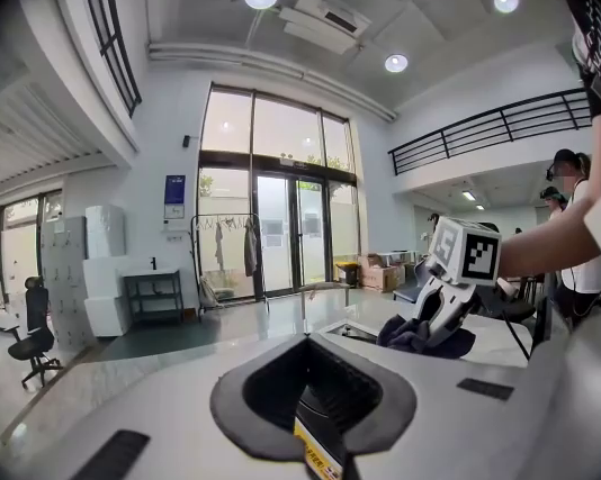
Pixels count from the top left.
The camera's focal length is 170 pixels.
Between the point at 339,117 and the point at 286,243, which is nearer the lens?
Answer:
point at 286,243
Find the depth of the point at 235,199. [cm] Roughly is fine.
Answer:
273
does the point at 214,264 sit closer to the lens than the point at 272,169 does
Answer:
Yes
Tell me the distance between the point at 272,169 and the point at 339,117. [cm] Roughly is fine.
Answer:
247
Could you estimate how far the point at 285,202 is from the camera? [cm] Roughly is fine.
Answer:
313
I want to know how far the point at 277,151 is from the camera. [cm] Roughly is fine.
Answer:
306
